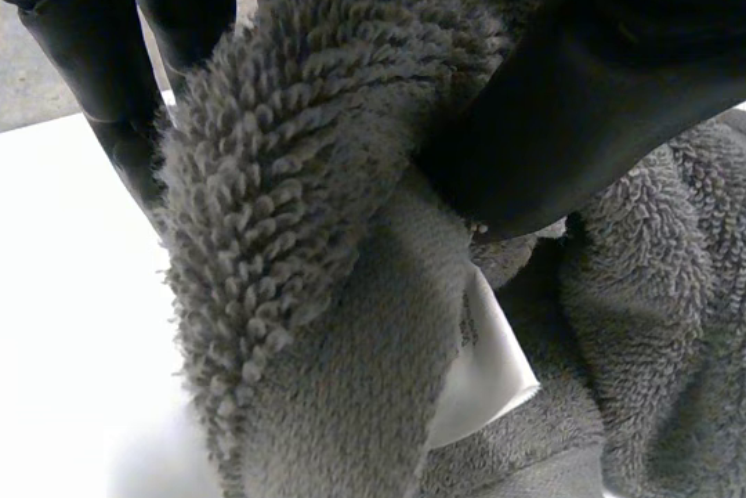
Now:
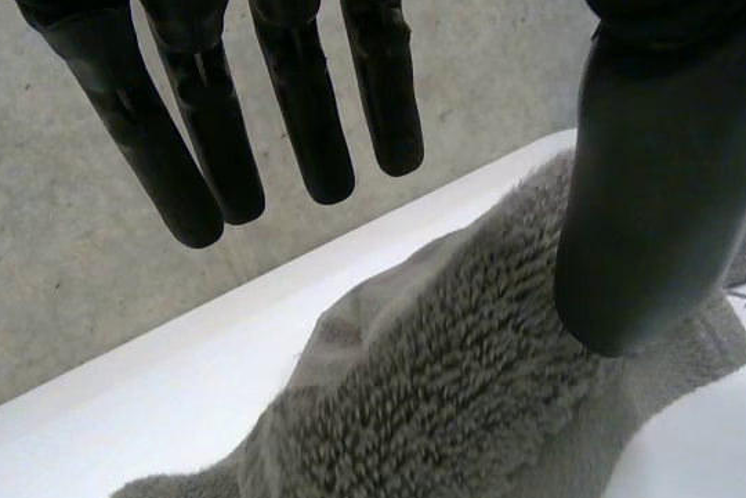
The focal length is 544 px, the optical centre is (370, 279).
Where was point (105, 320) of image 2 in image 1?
[4, 96]
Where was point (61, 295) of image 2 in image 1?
out of view
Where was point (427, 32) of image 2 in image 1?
out of view
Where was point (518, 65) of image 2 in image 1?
out of view
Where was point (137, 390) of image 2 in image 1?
[30, 181]
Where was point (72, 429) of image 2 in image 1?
out of view
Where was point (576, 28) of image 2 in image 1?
out of view
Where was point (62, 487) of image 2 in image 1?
out of view
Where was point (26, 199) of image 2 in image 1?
out of view
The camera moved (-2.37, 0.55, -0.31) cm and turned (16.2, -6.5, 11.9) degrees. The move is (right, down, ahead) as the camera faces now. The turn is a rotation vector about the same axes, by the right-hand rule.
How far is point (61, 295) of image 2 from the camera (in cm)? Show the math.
Same point in image 1: out of view, so can't triangulate
Depth by eye: about 63.9 cm
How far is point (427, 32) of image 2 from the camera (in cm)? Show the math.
Same point in image 1: out of view, so can't triangulate
Depth by eye: about 84.3 cm
